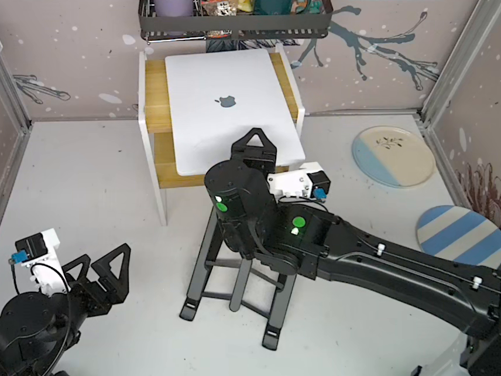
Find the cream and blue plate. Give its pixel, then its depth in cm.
(388, 155), 113.6 cm
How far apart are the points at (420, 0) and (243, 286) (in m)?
0.791
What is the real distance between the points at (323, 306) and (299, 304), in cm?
4.8
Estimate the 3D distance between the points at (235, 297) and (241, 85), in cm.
42.5
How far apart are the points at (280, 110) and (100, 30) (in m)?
0.555
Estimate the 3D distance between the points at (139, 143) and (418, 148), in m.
0.802
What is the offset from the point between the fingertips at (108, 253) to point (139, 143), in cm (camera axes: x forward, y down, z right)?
9.2, -17.6, 3.5
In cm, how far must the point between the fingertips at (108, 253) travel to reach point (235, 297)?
31.3
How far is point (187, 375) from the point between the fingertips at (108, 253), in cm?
31.4
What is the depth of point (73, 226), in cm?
101.0
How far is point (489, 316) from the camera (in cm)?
42.1
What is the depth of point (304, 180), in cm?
62.8
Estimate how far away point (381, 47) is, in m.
1.148
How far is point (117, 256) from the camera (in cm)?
62.2
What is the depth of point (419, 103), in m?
1.267
